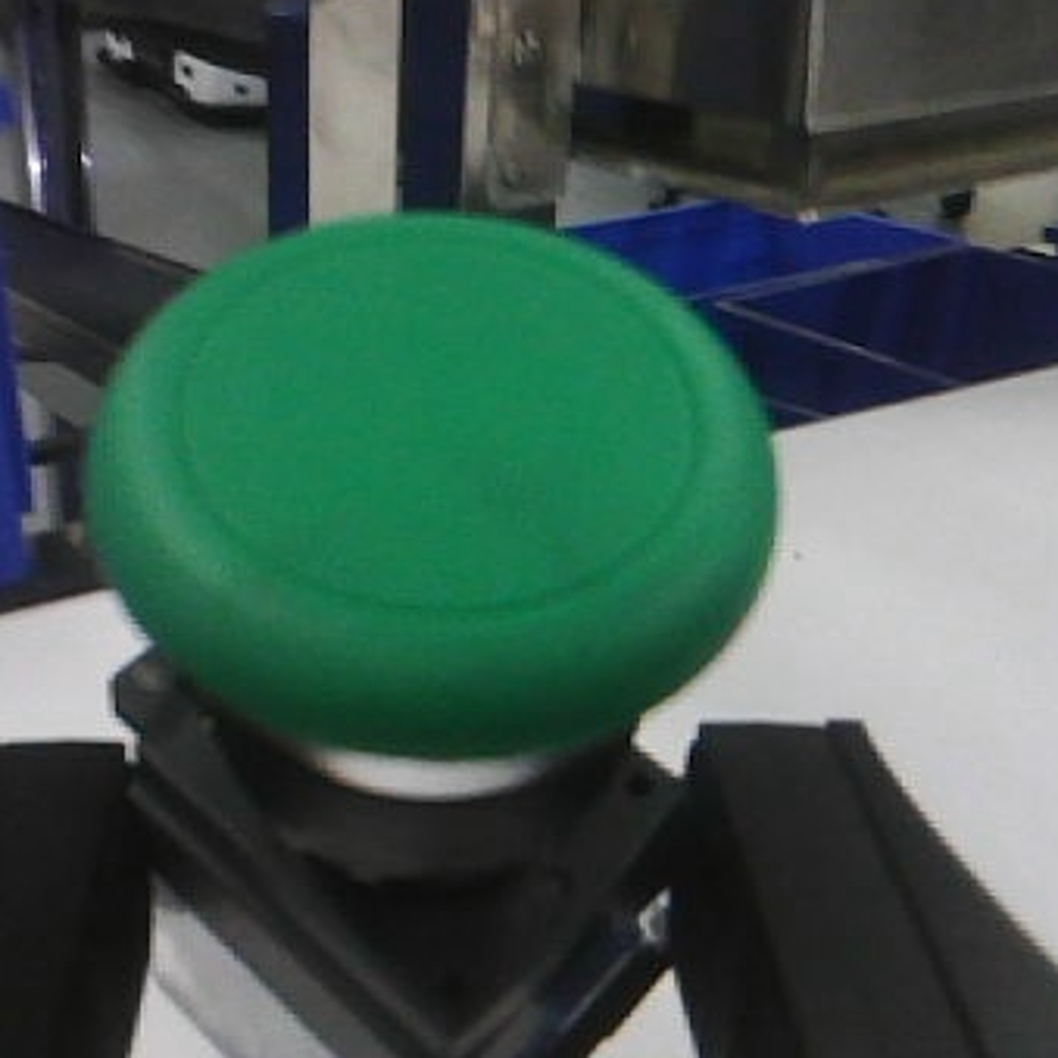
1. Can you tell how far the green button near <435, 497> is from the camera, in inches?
3.5 inches
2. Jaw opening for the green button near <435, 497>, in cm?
4.0 centimeters
